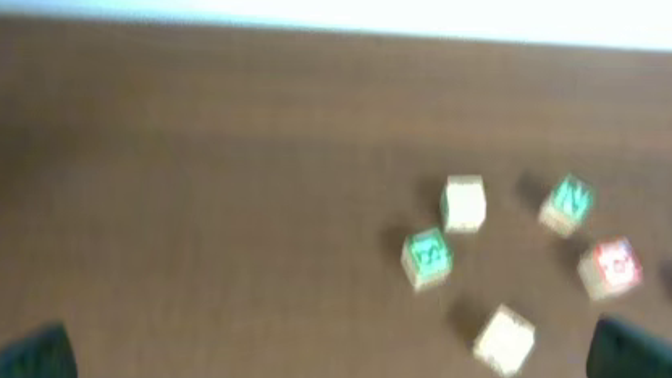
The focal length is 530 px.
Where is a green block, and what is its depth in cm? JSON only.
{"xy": [572, 196], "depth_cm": 45.9}
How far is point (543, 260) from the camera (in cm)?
45.9
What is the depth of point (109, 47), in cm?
58.0
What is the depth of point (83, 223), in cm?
46.8
